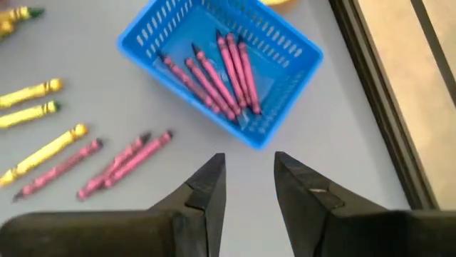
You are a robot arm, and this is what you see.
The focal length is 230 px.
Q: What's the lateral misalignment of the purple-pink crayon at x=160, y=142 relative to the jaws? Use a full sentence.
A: The lateral offset of the purple-pink crayon at x=160, y=142 from the gripper fingertips is 7.8 centimeters left.
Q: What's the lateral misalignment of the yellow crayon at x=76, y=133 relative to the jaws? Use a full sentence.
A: The lateral offset of the yellow crayon at x=76, y=133 from the gripper fingertips is 15.8 centimeters left.
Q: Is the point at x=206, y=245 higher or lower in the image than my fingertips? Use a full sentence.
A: In the image, the point at x=206, y=245 appears lower than the fingertips.
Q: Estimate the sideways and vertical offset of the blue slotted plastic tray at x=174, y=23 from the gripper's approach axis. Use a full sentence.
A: The alignment correction needed for the blue slotted plastic tray at x=174, y=23 in the gripper's own frame is 6.5 centimeters left and 7.2 centimeters up.
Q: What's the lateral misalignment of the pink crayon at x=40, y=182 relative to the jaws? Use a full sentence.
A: The lateral offset of the pink crayon at x=40, y=182 from the gripper fingertips is 18.8 centimeters left.
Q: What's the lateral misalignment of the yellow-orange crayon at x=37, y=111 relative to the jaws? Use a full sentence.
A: The lateral offset of the yellow-orange crayon at x=37, y=111 from the gripper fingertips is 19.3 centimeters left.
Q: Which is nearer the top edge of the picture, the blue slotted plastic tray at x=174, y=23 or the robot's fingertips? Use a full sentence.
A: The blue slotted plastic tray at x=174, y=23 is nearer the top of the picture than the robot's fingertips.
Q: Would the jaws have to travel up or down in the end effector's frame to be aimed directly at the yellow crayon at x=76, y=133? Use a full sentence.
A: For pointing at the yellow crayon at x=76, y=133, the required vertical shift in the gripper's own frame is down.
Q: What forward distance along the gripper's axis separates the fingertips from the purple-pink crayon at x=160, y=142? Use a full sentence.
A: The purple-pink crayon at x=160, y=142 lies ahead of the gripper tips, along the gripper axis, by 12.0 centimeters.
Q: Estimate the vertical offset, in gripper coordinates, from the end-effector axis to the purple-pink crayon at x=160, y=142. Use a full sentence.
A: The up/down offset of the purple-pink crayon at x=160, y=142 from the tool axis, in the end effector's frame, is 4.1 centimeters down.
